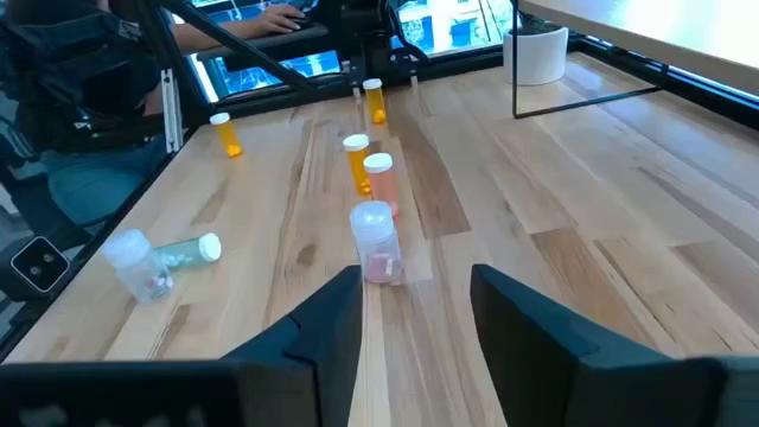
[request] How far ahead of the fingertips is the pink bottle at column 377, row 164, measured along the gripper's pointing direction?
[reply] 0.244 metres forward.
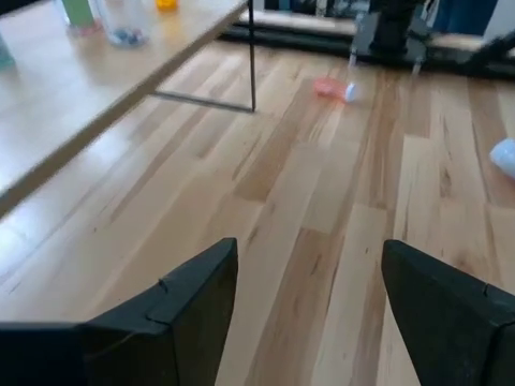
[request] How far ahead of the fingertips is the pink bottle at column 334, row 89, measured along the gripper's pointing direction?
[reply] 0.445 metres forward.
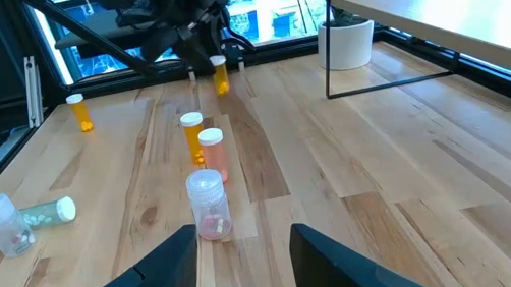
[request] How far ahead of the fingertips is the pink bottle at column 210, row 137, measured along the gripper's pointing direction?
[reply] 0.245 metres forward.
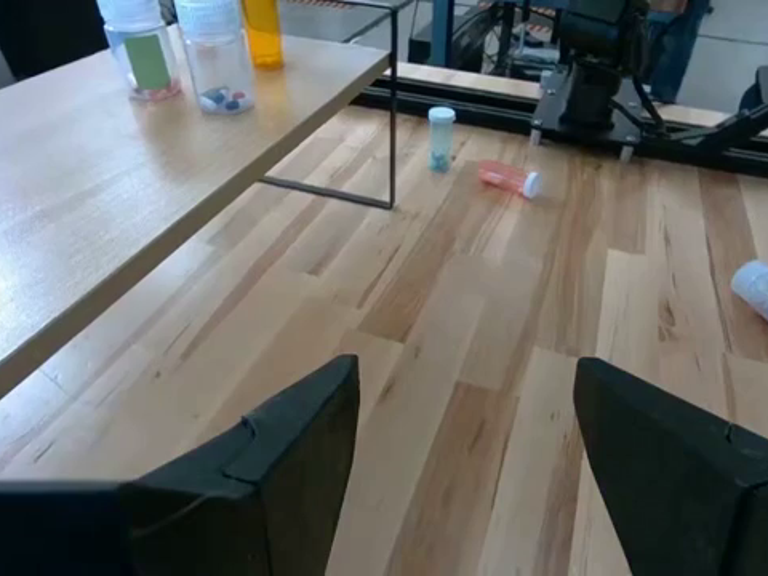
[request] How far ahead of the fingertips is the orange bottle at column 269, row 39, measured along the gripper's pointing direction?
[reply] 0.306 metres forward.
